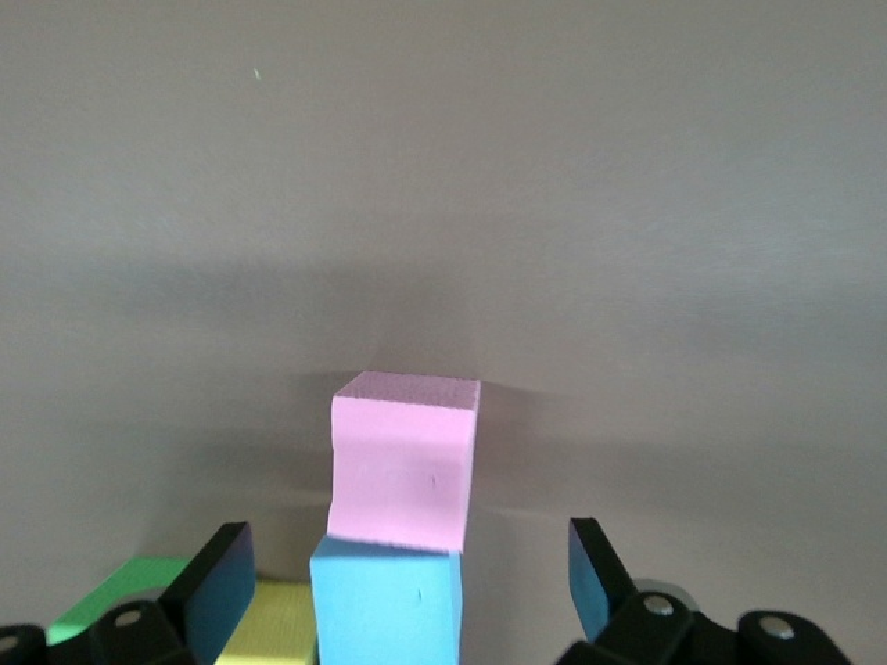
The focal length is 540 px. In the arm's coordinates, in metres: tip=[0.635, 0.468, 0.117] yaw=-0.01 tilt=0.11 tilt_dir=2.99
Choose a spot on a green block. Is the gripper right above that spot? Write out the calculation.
Green block: at (143, 574)
Where the gripper would land: (433, 469)
Offset right in the image ≈ -0.166 m
Offset up in the image ≈ -0.081 m
Image right, in the arm's axes = (cos(yaw), sin(yaw)) = (cos(-0.01), sin(-0.01)) = (1.000, -0.010)
Image up, in the arm's axes = (-sin(yaw), cos(yaw)) = (0.010, 1.000)
Move = offset right · image right + offset up · image up = -0.166 · (1.000, -0.010) + (-0.081) · (0.010, 1.000) = (-0.167, -0.079) m
Goal = tip + move = (0.635, 0.468) + (-0.167, -0.079) = (0.468, 0.389) m
Length of the move = √((-0.167)² + (-0.079)²) = 0.185 m
Lined up (within 0.02 m)? 0.185 ≥ 0.02, so no
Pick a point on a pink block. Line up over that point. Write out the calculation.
Pink block: at (405, 428)
Where the gripper would land: (433, 469)
Offset right in the image ≈ -0.011 m
Offset up in the image ≈ 0.017 m
Image right, in the arm's axes = (cos(yaw), sin(yaw)) = (cos(-0.01), sin(-0.01)) = (1.000, -0.010)
Image up, in the arm's axes = (-sin(yaw), cos(yaw)) = (0.010, 1.000)
Move = offset right · image right + offset up · image up = -0.011 · (1.000, -0.010) + 0.017 · (0.010, 1.000) = (-0.011, 0.017) m
Goal = tip + move = (0.635, 0.468) + (-0.011, 0.017) = (0.624, 0.485) m
Length of the move = √((-0.011)² + 0.017²) = 0.02025 m
Already lined up (within 0.02 m)? 0.02025 ≥ 0.02, so no
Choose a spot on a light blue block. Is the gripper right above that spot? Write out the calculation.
Light blue block: at (385, 601)
Where the gripper would land: (433, 469)
Offset right in the image ≈ -0.022 m
Offset up in the image ≈ -0.060 m
Image right, in the arm's axes = (cos(yaw), sin(yaw)) = (cos(-0.01), sin(-0.01)) = (1.000, -0.010)
Image up, in the arm's axes = (-sin(yaw), cos(yaw)) = (0.010, 1.000)
Move = offset right · image right + offset up · image up = -0.022 · (1.000, -0.010) + (-0.060) · (0.010, 1.000) = (-0.023, -0.060) m
Goal = tip + move = (0.635, 0.468) + (-0.023, -0.060) = (0.612, 0.408) m
Length of the move = √((-0.023)² + (-0.060)²) = 0.064 m
Lined up (within 0.02 m)? 0.064 ≥ 0.02, so no
